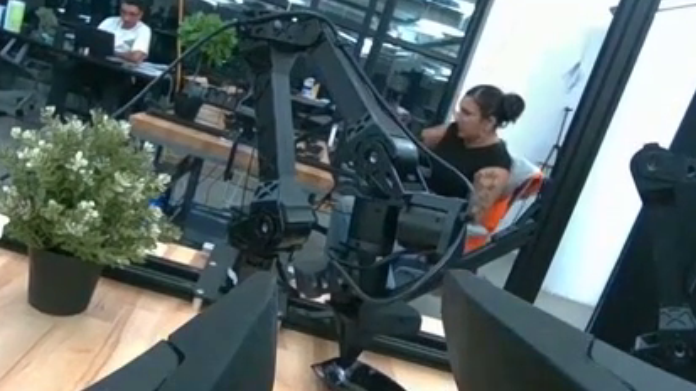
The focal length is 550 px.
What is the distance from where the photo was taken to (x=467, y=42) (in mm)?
3676

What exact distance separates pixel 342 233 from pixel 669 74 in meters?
3.555

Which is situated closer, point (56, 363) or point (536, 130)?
point (56, 363)

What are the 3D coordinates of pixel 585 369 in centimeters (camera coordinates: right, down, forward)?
(2.9, 2.1, 6.8)

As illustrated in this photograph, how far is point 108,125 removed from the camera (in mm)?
559

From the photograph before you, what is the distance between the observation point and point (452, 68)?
3.696m

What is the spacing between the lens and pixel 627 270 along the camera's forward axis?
105.01 inches

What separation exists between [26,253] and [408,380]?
0.526m

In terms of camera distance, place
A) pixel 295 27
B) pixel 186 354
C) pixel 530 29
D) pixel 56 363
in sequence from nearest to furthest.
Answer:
pixel 186 354, pixel 56 363, pixel 295 27, pixel 530 29

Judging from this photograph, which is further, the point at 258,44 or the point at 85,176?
the point at 258,44

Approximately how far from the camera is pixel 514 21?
3.624m

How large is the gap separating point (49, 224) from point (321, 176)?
152.5 cm

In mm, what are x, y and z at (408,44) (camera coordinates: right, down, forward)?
(395, -1002, 3680)

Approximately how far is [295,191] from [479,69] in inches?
128.00

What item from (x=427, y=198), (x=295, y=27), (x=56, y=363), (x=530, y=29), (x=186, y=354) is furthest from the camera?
(x=530, y=29)

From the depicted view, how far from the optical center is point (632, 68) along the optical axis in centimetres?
69.8

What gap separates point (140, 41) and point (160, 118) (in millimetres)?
1880

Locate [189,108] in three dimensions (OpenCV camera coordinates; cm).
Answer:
(-61.6, -33.6, 208.5)

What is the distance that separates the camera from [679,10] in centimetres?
343.6

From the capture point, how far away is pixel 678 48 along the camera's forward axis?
11.344ft

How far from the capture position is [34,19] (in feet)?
11.708

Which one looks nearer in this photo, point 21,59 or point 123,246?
point 123,246

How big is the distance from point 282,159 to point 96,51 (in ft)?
11.310
